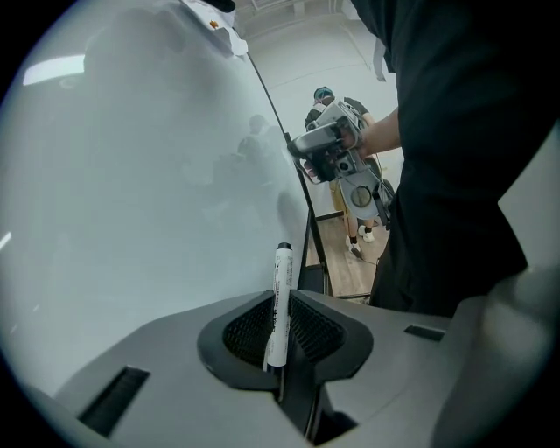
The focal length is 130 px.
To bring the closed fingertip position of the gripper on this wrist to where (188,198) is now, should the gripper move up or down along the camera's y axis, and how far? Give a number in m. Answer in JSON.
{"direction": "up", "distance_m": 0.072}

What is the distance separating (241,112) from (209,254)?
0.226m

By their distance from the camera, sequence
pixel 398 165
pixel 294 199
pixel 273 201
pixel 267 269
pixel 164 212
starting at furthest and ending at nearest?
pixel 398 165 > pixel 294 199 > pixel 273 201 > pixel 267 269 > pixel 164 212

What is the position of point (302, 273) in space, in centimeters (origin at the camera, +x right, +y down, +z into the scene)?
(4.4, 9.6, 25.1)

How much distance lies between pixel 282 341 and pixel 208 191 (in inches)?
5.57

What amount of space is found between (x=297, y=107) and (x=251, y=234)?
2.029 m

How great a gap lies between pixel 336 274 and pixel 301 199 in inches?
41.83

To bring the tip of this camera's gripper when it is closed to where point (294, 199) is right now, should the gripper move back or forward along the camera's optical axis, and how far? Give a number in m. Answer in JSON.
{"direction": "forward", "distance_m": 0.246}

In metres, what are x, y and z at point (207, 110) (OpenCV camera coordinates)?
(-0.077, -0.122, 0.104)

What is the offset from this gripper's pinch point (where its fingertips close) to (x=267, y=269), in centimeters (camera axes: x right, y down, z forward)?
(-2.4, 0.1, 4.8)

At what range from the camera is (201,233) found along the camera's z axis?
3.43 inches

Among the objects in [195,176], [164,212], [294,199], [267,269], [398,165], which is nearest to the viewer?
[164,212]

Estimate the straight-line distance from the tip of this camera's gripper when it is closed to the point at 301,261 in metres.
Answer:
0.181

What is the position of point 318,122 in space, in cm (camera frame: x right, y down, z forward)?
(7.8, -21.3, 22.6)

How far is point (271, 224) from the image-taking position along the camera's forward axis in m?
0.196

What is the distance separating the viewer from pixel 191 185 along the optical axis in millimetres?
84

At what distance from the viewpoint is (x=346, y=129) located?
0.200 meters

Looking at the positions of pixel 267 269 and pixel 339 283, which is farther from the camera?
pixel 339 283

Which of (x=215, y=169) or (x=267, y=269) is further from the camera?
(x=267, y=269)

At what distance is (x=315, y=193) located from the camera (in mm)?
1976

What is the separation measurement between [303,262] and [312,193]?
1854mm

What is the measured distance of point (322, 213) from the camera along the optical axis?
2081 millimetres

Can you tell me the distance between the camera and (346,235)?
1.612m

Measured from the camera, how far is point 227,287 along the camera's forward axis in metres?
0.094

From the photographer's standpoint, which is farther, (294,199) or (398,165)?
(398,165)

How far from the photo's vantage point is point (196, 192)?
88mm

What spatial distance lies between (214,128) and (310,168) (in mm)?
175
